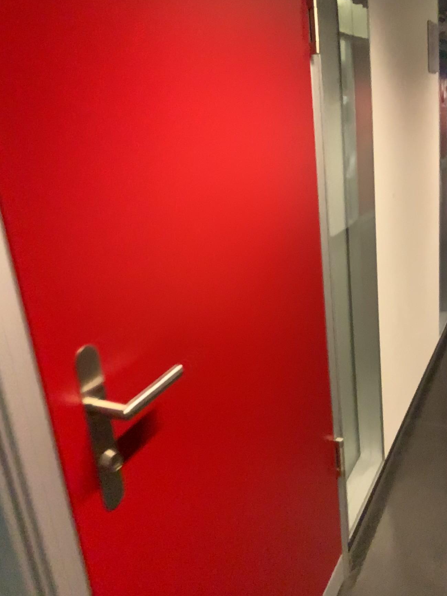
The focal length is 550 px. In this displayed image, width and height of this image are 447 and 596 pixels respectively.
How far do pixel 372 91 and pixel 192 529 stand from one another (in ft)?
4.95

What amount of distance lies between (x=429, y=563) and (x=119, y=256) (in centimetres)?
155

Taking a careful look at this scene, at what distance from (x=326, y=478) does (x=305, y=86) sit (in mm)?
1043

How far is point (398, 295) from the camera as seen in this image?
2393mm

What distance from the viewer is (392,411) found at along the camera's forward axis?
2.24 m

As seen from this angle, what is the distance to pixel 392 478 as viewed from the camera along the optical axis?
2.16 m

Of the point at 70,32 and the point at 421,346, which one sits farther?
the point at 421,346

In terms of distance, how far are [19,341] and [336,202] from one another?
1.42m

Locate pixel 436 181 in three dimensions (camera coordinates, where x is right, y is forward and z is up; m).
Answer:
(1.07, 2.78, 0.58)

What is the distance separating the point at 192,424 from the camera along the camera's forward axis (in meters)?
0.92

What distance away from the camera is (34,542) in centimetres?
63

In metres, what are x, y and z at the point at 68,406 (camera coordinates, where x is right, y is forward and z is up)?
(-0.19, 0.67, -0.13)

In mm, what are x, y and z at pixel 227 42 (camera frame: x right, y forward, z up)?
(8, 959, 444)

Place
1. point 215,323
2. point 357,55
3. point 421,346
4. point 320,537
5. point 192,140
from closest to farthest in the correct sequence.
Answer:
point 192,140 < point 215,323 < point 320,537 < point 357,55 < point 421,346

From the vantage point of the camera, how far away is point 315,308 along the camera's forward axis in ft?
4.70

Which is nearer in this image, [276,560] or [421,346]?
[276,560]

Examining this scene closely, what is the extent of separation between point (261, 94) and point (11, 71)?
2.01 ft

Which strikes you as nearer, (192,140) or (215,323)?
(192,140)

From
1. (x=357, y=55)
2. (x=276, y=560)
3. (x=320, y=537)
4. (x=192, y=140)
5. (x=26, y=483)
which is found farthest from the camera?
(x=357, y=55)

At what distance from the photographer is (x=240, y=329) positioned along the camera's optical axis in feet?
3.47

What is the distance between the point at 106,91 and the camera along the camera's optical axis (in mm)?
698

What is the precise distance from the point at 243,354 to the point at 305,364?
355mm

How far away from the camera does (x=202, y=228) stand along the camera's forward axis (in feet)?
3.00
